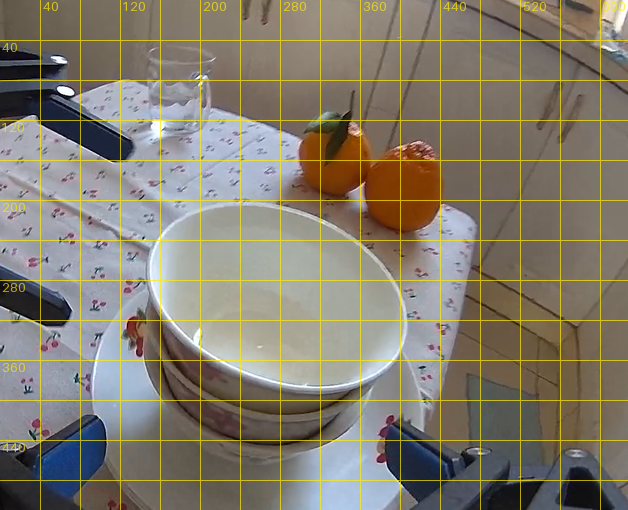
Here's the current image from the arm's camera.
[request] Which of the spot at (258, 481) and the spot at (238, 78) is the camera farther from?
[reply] the spot at (238, 78)
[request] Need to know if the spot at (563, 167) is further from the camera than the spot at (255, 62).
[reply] no
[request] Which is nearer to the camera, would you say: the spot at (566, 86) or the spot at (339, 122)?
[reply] the spot at (339, 122)
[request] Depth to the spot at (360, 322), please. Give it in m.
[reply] roughly 0.205 m
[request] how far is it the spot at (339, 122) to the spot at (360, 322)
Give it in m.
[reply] roughly 0.273 m
